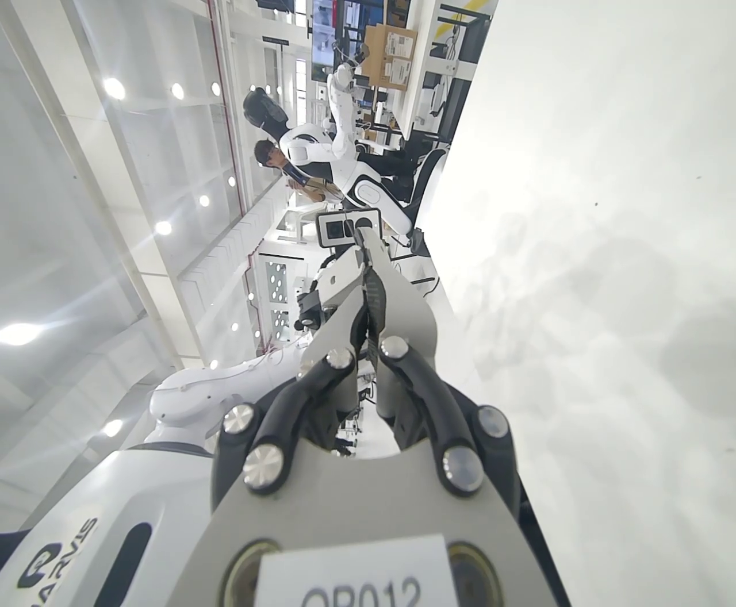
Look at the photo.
Q: What is the depth value of the surface at <229, 329> (feet)?
A: 18.5
Q: How far off is the surface at <540, 367> from whoever took this picture (feet)?
A: 0.7
Q: In this picture, how far from the camera is the surface at <390, 62> (feet)?
A: 4.3
Q: From this vantage point, how far off is the surface at <79, 214> (feet)?
A: 9.8
Q: From the camera, how far is the surface at <73, 346> (feet)?
A: 10.1
Q: How far back from the lens is the surface at <204, 503> (feet)?
A: 1.1
Q: How far into the scene is the surface at <160, 317>, counting from the camera (feet)?
A: 13.6
